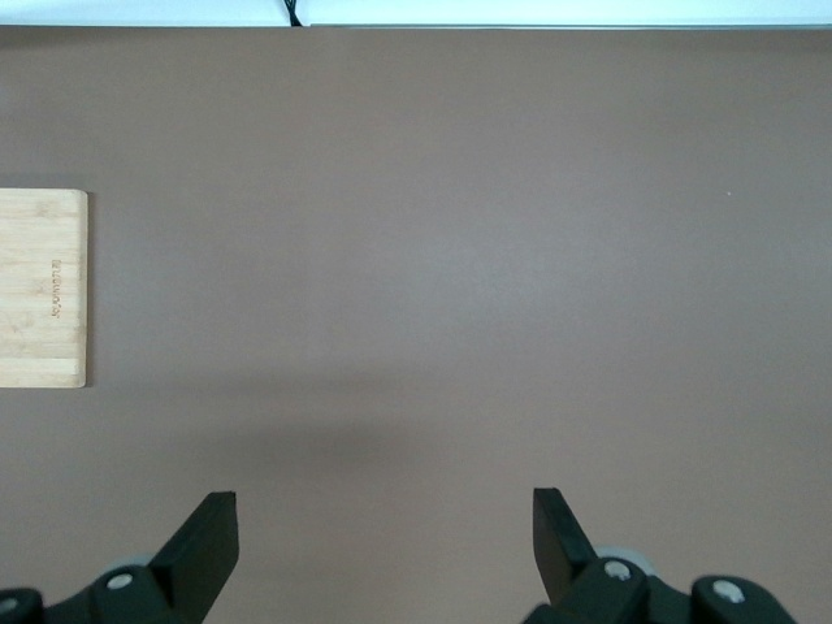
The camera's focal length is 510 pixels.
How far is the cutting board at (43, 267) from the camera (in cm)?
60.9
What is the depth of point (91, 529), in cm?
61.5
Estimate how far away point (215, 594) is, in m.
0.131
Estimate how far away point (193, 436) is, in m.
0.615
